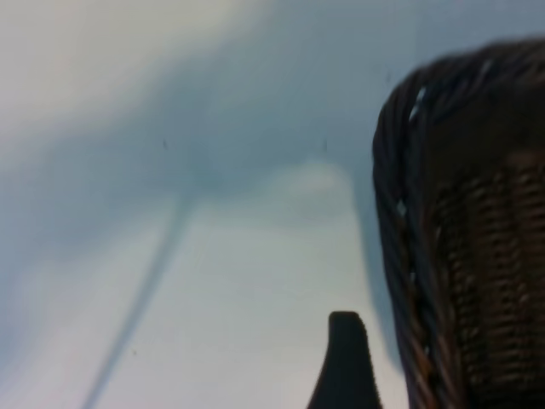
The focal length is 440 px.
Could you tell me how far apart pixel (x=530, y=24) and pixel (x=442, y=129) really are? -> Estimated: 7.1 cm.
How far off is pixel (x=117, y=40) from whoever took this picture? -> Close to 26.1 cm.
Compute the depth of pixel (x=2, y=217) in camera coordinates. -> Approximately 26.7 cm.
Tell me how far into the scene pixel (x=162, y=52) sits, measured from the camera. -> 25.7 cm.
